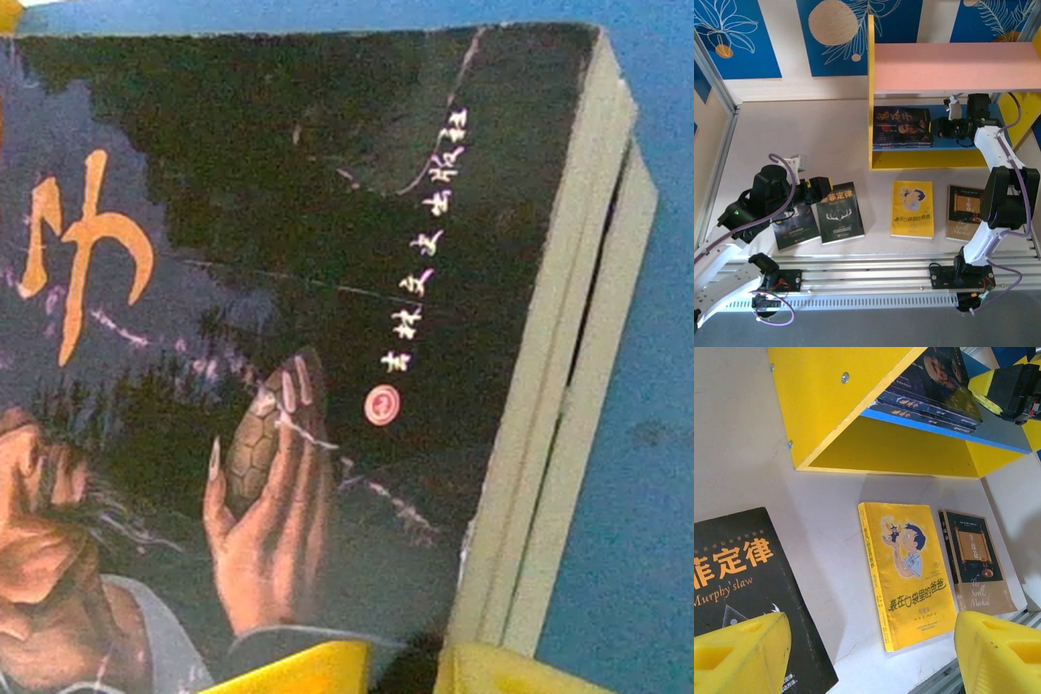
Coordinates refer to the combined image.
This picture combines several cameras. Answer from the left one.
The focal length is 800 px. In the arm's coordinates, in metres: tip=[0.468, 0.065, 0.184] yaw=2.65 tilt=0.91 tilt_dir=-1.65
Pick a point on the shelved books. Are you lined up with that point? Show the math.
Shelved books: pixel (163, 277)
Spot straight below the gripper: (412, 683)
Gap right in the image ≈ -0.037 m
Gap up in the image ≈ 0.058 m
Image right, in the arm's axes = (cos(yaw), sin(yaw)) = (cos(2.65), sin(2.65)) = (-0.882, 0.472)
Image up, in the arm's axes = (-sin(yaw), cos(yaw)) = (-0.472, -0.882)
Move = gap right × image right + gap up × image up = -0.037 × (-0.882, 0.472) + 0.058 × (-0.472, -0.882) = (0.005, -0.069) m
Target = tip + move = (0.468, 0.065) + (0.005, -0.069) = (0.473, -0.004) m
Distance to move = √(0.005² + (-0.069)²) = 0.069 m
Lined up (within 0.02 m)? 0.069 ≥ 0.02, so no
